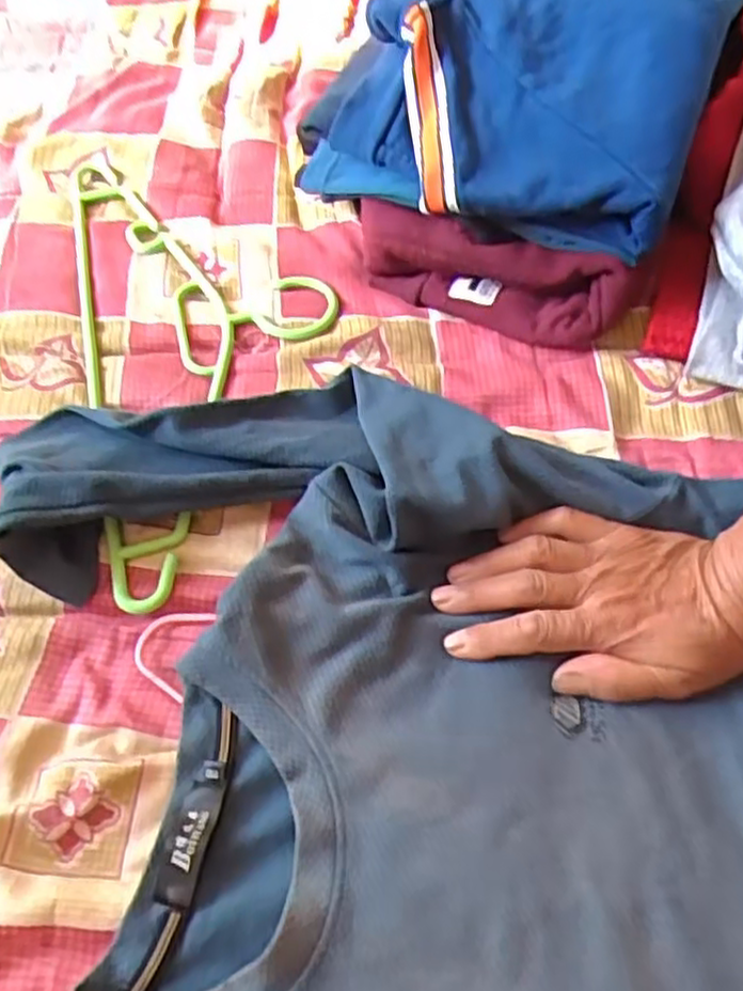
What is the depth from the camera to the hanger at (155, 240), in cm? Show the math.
Edges: (117, 173), (119, 610)
True span across the view: about 29.4 cm
Span in pixels = sqrt((119 - 117)^2 + (610 - 173)^2) = 437 px
Focal length: about 780 px
Depth = focal length * true span / span in pixels = 780 * 29.4 / 437 = 52.5 cm
